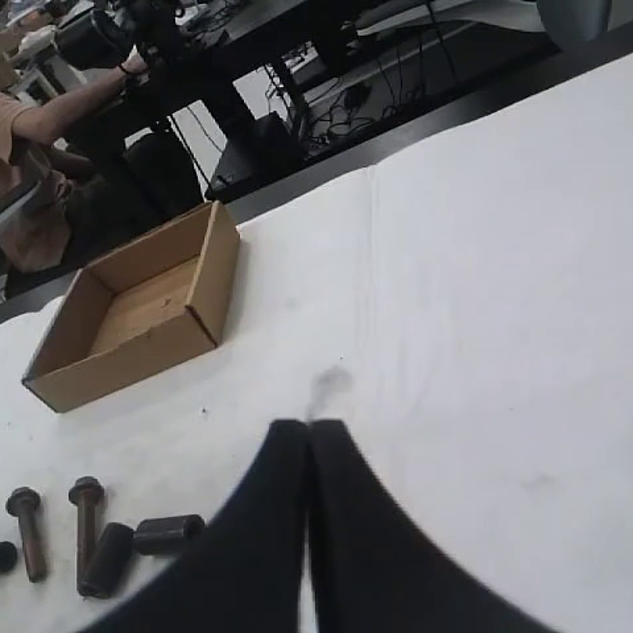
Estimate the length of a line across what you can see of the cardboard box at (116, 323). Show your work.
Actual size ≈ 17.7 cm
Endpoints: (26, 370), (235, 262)
Size in the image = √((235 − 26)² + (370 − 262)²) = 235 px
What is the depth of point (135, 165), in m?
1.60
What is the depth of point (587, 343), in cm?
30.3
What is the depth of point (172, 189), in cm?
172.7
